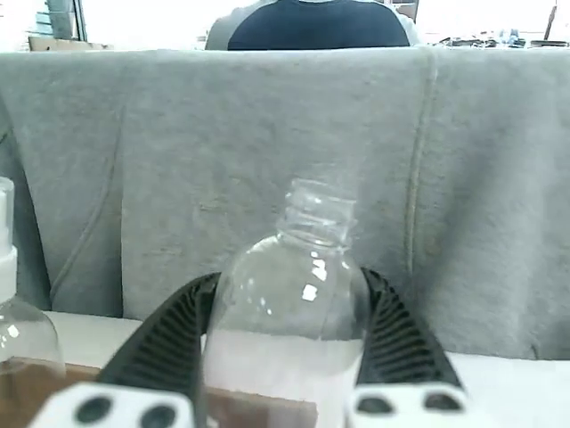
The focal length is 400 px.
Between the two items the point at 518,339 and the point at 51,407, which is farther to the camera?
the point at 518,339

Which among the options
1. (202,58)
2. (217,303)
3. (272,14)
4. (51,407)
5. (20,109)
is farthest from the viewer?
(272,14)

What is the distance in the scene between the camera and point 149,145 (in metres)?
0.259

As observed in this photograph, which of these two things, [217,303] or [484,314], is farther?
[484,314]

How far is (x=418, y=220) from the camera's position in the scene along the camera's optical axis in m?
0.277

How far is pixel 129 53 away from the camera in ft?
0.838

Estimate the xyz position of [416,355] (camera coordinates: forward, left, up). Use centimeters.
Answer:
(9.0, -2.8, -3.1)

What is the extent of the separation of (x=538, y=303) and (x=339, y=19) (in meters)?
0.495

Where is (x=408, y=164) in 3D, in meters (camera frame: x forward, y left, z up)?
(0.256, -0.074, 0.032)

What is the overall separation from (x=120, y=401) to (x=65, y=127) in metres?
0.266

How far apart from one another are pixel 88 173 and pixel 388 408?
0.282 m

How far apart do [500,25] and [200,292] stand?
8.239ft

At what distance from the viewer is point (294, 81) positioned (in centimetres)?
23.3

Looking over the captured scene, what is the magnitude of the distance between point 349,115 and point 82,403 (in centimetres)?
20.3

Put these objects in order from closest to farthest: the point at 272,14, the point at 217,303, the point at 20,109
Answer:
1. the point at 217,303
2. the point at 20,109
3. the point at 272,14

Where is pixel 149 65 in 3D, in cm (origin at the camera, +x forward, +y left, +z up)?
(24.9, 8.9, 9.2)

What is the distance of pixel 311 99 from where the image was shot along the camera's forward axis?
0.235m

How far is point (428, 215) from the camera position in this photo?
273 millimetres

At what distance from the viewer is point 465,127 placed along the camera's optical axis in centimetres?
24.2

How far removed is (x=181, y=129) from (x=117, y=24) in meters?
2.155

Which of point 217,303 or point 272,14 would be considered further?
point 272,14

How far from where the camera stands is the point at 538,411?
234 millimetres

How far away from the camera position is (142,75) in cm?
25.2
